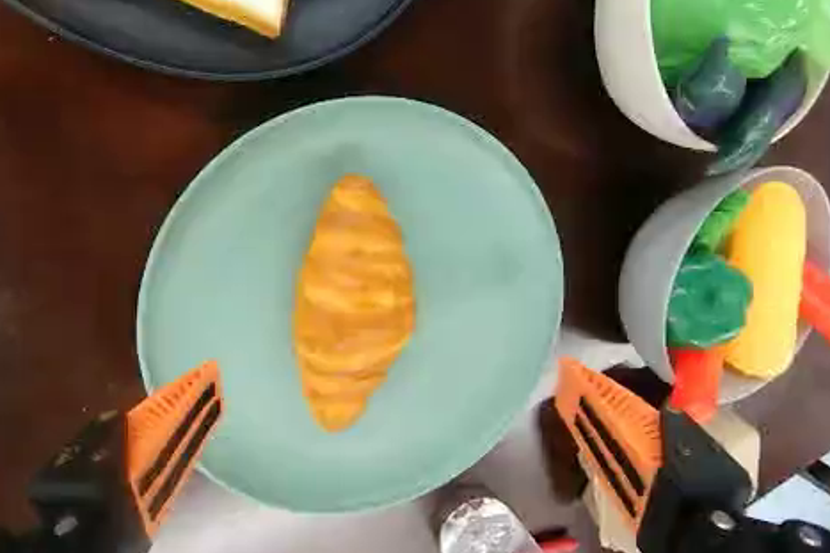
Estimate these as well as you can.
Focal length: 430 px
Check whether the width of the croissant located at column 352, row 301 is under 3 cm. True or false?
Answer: false
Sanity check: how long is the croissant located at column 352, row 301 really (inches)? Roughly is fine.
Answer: about 6 in
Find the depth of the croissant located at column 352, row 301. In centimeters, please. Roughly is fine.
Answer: about 22 cm
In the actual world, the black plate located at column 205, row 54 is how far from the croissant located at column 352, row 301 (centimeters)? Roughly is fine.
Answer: about 14 cm
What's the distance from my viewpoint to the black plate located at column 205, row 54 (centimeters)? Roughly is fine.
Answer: about 20 cm
